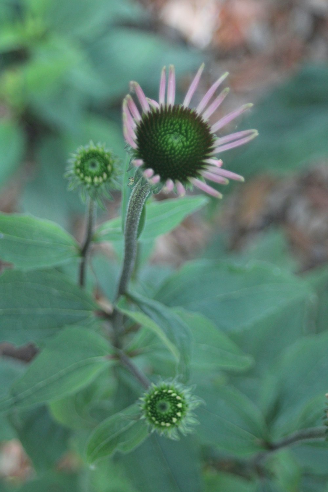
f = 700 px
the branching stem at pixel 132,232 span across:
0.4 cm.
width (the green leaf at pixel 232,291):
2.9 cm.
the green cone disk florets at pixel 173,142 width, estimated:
2.4 cm.
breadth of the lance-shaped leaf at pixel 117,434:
1.4 cm.
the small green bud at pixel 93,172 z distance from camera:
25.0 cm.
